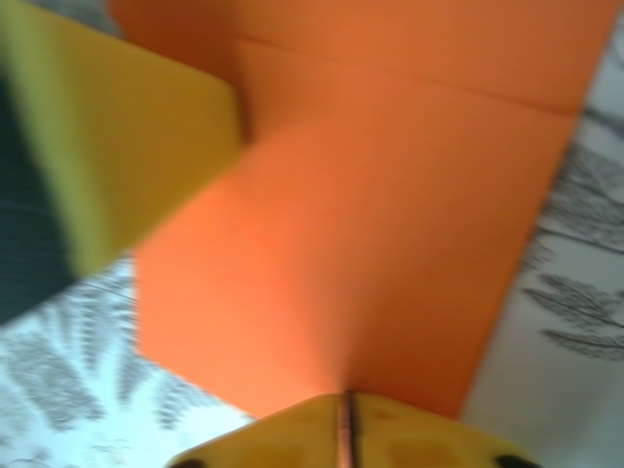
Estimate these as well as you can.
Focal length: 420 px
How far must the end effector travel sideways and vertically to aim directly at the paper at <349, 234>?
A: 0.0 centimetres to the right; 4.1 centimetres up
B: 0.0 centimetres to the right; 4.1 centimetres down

A

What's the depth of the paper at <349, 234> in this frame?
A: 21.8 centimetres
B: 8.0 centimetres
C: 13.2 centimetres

B

